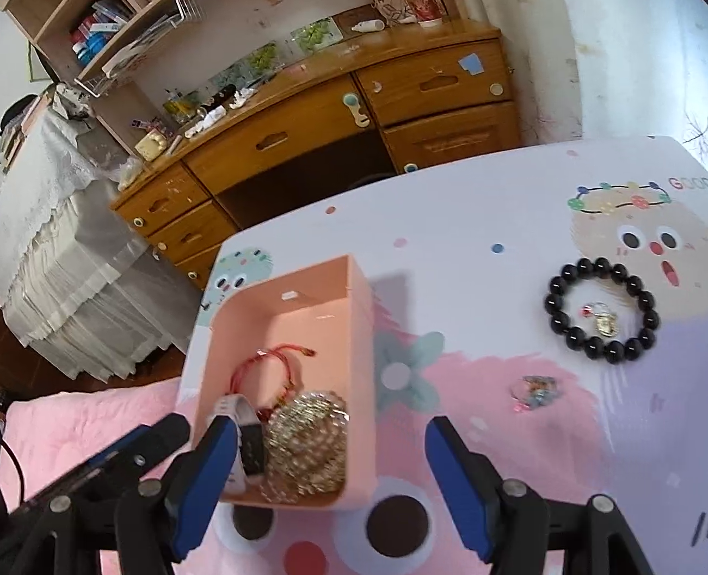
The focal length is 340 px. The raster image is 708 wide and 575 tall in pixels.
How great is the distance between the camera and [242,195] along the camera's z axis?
3.241 ft

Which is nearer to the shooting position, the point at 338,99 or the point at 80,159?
the point at 338,99

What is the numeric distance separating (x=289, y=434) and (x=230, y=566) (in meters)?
0.123

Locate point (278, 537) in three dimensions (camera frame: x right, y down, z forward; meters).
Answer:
(-0.051, 0.174, 0.181)

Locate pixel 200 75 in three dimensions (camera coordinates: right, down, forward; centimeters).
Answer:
(-56.8, -85.7, 100.9)

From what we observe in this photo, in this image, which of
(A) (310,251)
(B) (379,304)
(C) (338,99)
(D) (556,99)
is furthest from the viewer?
(C) (338,99)

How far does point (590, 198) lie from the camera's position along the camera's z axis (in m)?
0.253

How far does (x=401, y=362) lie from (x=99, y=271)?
1175 millimetres

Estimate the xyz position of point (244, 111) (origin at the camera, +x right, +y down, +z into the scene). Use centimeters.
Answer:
(-24.4, -42.1, 67.5)

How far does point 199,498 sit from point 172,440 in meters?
0.089

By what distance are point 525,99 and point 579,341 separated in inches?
26.87

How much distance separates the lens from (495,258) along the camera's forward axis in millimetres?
257

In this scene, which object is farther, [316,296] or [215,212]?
[215,212]

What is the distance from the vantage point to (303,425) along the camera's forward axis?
0.220 meters

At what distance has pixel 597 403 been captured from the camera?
0.159m

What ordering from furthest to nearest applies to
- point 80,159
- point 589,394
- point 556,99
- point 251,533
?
point 80,159, point 556,99, point 251,533, point 589,394

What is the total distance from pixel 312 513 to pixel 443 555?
0.094 m

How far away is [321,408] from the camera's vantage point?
22.3cm

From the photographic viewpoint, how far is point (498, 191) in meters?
0.302

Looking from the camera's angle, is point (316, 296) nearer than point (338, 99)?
Yes

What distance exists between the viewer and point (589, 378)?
0.562 feet

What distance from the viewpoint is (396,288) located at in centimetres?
27.8

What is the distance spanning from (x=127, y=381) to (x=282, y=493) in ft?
5.644
